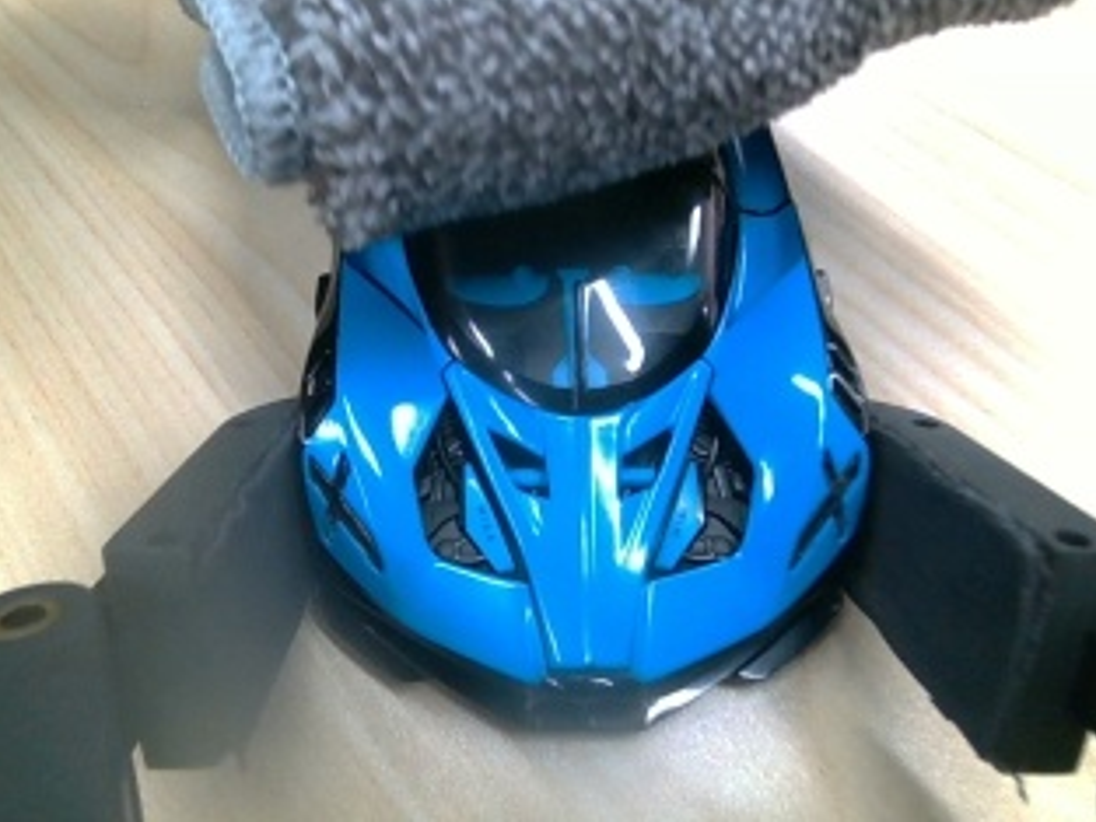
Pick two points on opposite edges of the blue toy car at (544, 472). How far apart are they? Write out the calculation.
True span ≈ 5.9 cm
Edge pixels: (321, 537), (859, 381)
Apparent span = √((859 - 321)² + (537 - 381)²) = 560 px
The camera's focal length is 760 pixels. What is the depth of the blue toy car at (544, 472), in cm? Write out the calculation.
Depth = focal length × true span / apparent span = 760 × 5.9 / 560 = 8.0 cm
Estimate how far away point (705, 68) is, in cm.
7.4
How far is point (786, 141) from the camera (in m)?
0.145
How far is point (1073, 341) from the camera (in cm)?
12.2
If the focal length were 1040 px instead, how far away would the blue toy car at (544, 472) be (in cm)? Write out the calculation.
Depth = focal length × true span / apparent span = 1040 × 5.9 / 560 = 11.0 cm
